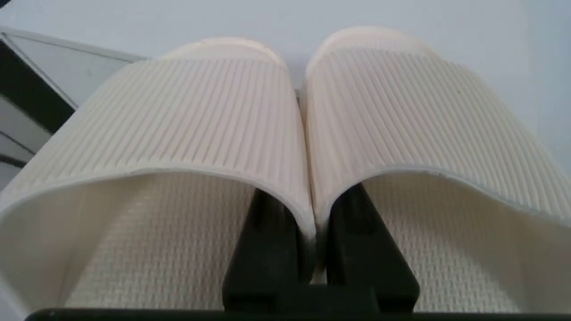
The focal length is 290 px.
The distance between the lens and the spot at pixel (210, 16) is 43cm.
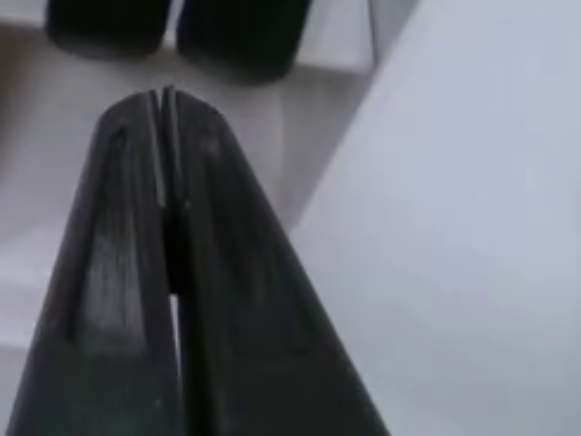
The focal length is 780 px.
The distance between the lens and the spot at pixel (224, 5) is 54cm.
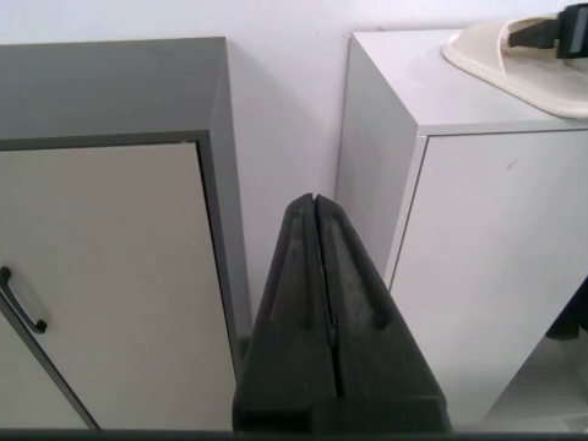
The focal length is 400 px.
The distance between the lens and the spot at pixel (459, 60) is 51cm.
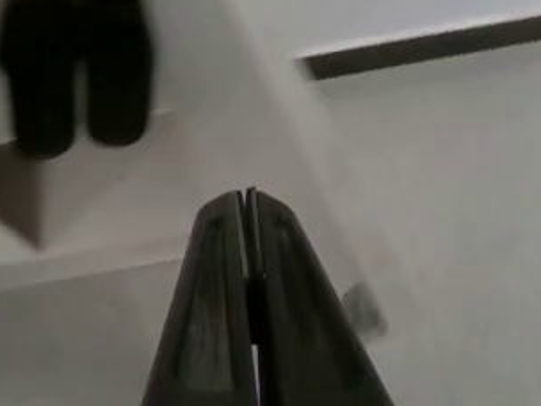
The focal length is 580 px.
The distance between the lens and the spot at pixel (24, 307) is 100cm.
